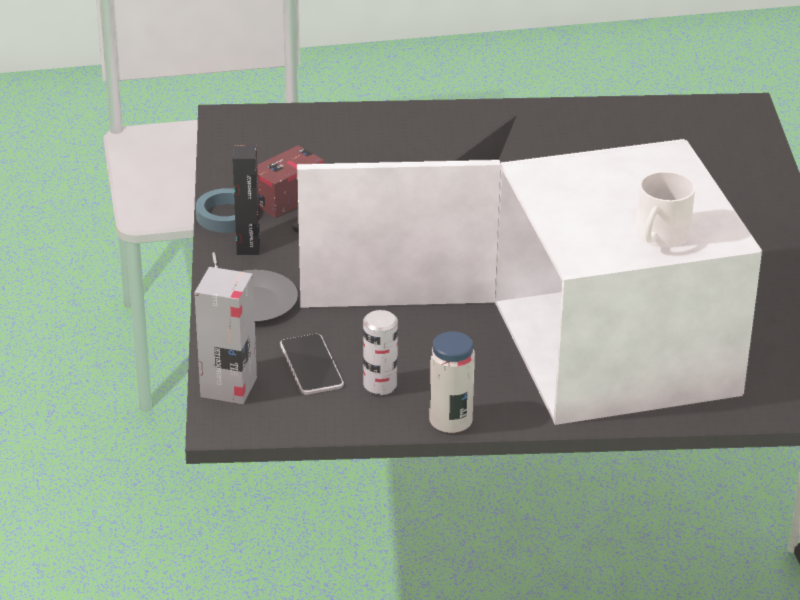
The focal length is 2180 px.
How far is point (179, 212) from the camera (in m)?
4.416
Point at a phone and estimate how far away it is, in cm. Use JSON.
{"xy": [311, 364], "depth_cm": 348.9}
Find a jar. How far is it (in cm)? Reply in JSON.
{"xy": [452, 382], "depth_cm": 329.9}
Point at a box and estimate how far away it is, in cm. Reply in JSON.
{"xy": [282, 180], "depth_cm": 381.4}
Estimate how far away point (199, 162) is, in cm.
399.3
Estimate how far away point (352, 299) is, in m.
3.620
